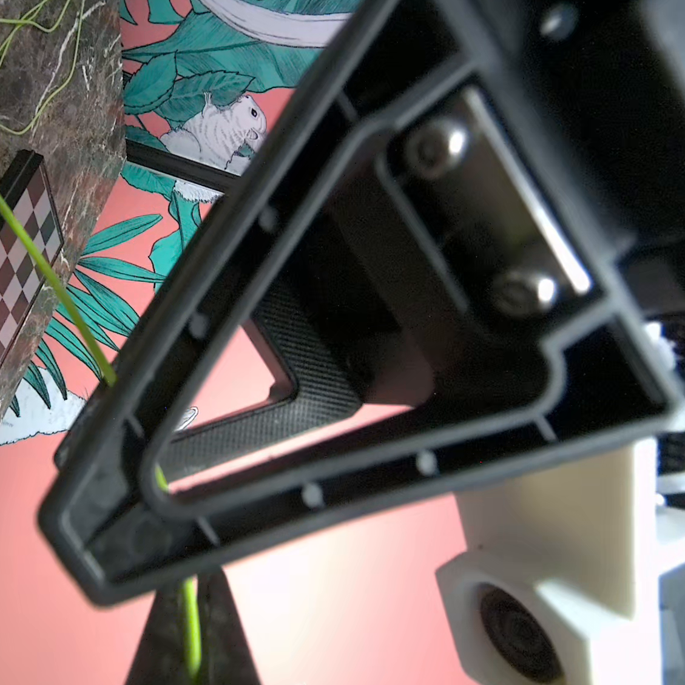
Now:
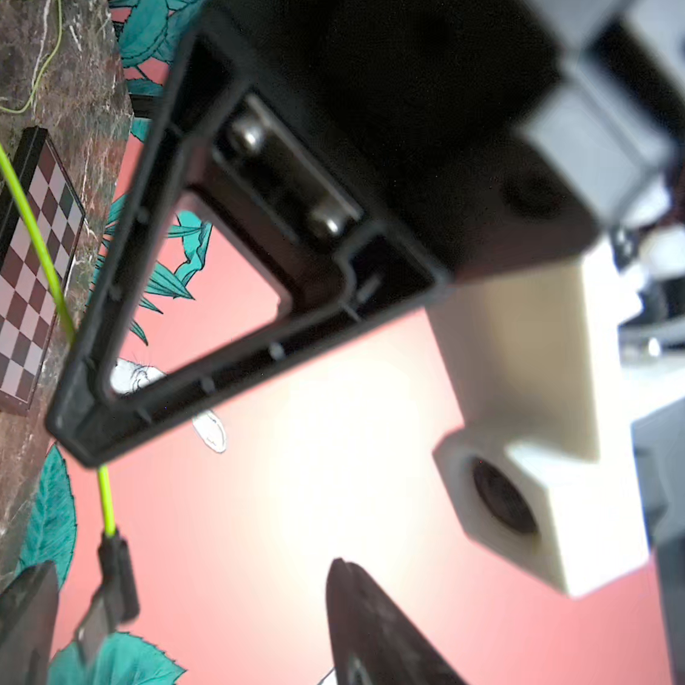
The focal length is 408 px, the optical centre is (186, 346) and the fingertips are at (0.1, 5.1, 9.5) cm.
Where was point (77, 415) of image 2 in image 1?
[97, 511]
